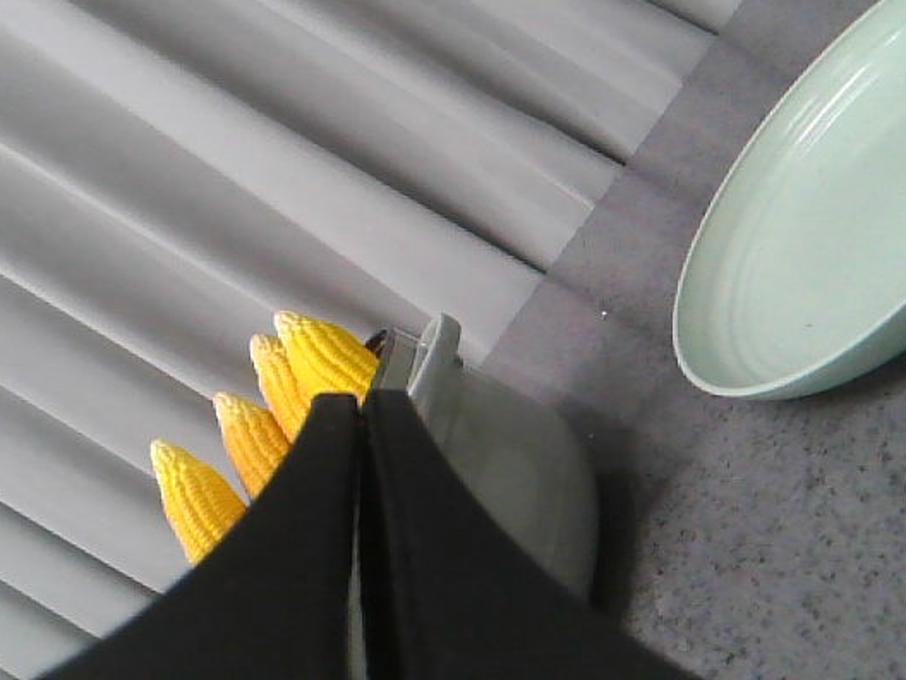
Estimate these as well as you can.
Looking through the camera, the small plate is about 13.9 inches away.
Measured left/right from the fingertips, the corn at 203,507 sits 3.5 inches left.
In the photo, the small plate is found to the right of the gripper.
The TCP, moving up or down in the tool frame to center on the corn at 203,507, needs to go 10.0 inches down.
